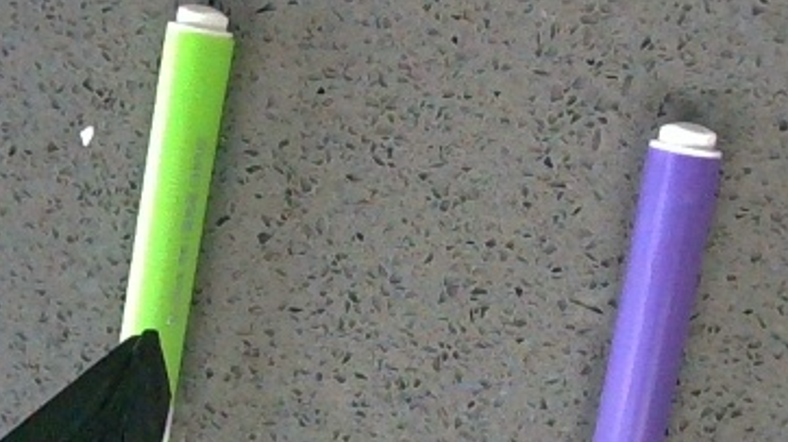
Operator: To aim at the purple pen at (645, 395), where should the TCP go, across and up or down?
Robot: right: 4.0 centimetres and down: 6.7 centimetres
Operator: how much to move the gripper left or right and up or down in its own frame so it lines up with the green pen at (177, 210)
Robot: left: 6.4 centimetres and down: 3.5 centimetres
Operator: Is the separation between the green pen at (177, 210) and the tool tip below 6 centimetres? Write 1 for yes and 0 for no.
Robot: 0
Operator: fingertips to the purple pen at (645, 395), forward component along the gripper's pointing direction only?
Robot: 6.3 centimetres
